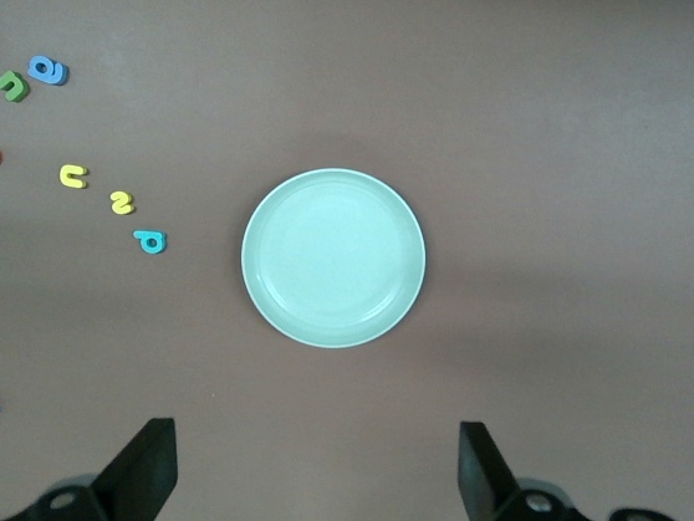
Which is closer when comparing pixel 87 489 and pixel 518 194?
pixel 87 489

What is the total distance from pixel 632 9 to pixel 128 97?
0.534 m

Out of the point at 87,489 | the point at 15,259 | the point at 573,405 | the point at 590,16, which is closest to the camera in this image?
the point at 87,489

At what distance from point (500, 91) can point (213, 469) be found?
0.557 m

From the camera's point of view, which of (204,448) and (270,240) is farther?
(204,448)

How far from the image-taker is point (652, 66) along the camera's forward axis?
0.500 meters

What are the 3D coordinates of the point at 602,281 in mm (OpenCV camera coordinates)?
(296, 24, 550)

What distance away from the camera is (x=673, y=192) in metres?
0.529

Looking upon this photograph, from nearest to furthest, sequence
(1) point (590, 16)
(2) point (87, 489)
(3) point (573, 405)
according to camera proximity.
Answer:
1. (2) point (87, 489)
2. (1) point (590, 16)
3. (3) point (573, 405)

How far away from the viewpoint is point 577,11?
48.9 cm

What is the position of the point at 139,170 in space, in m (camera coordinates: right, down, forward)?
(-0.225, -0.098, 0.524)

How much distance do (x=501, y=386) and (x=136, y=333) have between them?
437 mm

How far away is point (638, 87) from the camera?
0.505 metres

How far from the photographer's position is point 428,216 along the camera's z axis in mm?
535

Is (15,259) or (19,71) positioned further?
(15,259)

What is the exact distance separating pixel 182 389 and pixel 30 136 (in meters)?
0.327

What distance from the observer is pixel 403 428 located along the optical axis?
586mm

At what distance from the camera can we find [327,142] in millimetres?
518

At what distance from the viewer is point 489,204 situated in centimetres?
53.1

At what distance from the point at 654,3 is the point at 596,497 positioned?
0.582 m

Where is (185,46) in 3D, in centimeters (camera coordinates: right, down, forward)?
(-16.7, -22.2, 49.6)

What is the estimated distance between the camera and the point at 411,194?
0.530 metres

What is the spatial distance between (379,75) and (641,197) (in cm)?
32.1
